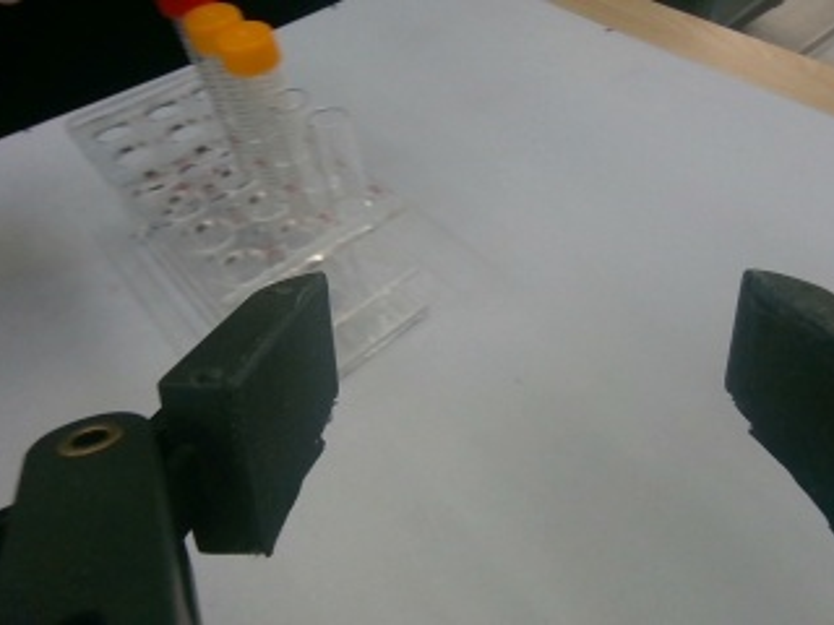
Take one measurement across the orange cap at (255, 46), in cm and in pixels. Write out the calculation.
Actual size ≈ 1.9 cm
Endpoints: (222, 57), (274, 40)
Size in pixels = √((274 − 222)² + (57 − 40)²) = 55 px
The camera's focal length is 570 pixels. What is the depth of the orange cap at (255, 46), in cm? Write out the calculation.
Depth = focal length × actual size / size in pixels = 570 × 1.9 / 55 = 19.7 cm
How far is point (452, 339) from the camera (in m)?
0.266
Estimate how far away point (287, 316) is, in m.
0.083
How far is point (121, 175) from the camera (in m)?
0.242
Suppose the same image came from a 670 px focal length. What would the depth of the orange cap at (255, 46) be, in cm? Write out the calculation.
Depth = focal length × actual size / size in pixels = 670 × 1.9 / 55 = 23.1 cm
